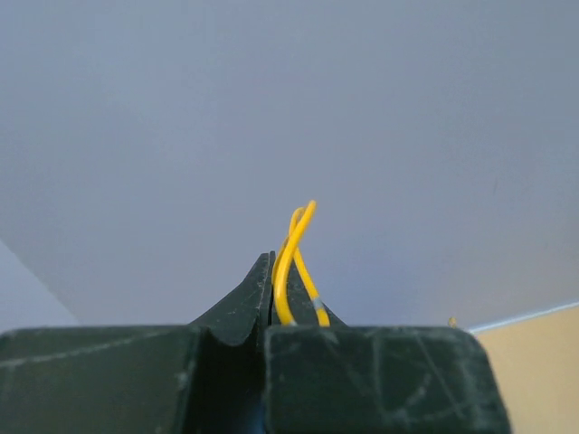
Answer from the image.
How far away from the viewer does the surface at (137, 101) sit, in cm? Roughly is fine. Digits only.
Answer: 37
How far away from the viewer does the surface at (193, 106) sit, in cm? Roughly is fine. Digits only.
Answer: 38
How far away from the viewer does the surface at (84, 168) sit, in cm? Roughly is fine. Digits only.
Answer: 40
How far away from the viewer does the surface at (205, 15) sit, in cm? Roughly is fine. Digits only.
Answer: 33
